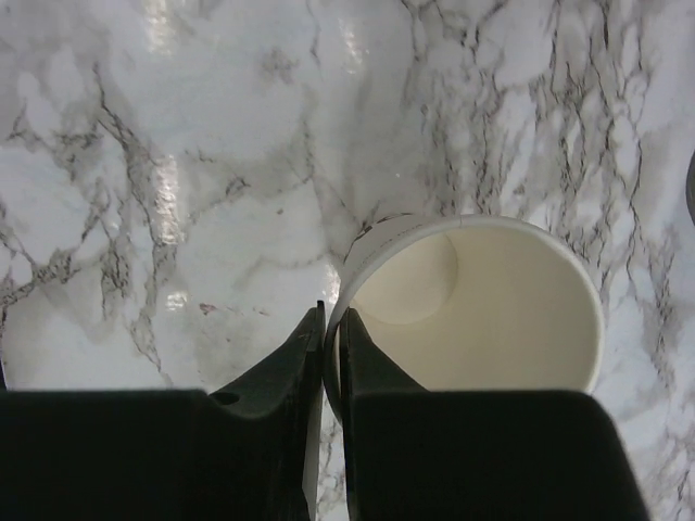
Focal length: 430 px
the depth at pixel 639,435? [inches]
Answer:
Approx. 12.2in.
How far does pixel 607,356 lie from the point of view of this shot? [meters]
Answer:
Approx. 0.282m.
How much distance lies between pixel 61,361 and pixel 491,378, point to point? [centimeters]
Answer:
Approx. 22.6cm.
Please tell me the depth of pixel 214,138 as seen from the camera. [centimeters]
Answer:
Approx. 20.5cm.
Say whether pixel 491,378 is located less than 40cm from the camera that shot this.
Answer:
Yep.
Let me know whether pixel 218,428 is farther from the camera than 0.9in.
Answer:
Yep.
